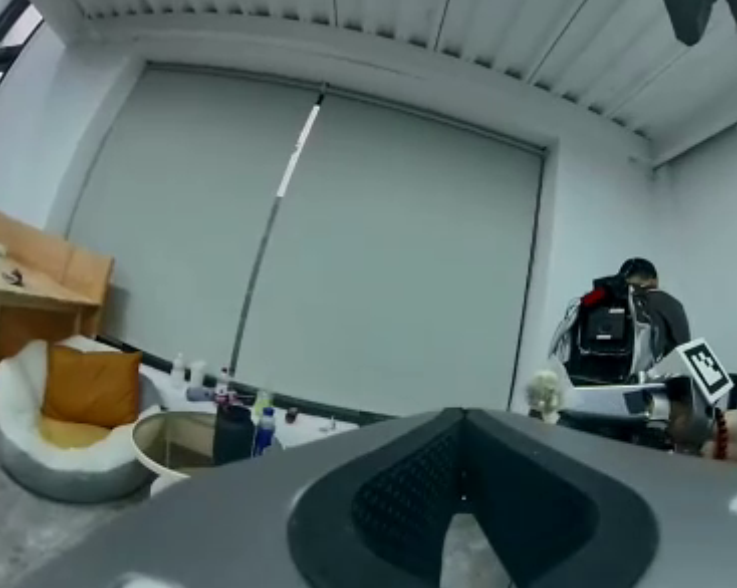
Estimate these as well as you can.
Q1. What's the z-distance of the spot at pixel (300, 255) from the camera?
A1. 194 cm

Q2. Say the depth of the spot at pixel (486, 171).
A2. 195 cm

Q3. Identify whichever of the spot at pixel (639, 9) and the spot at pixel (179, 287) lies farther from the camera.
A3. the spot at pixel (179, 287)

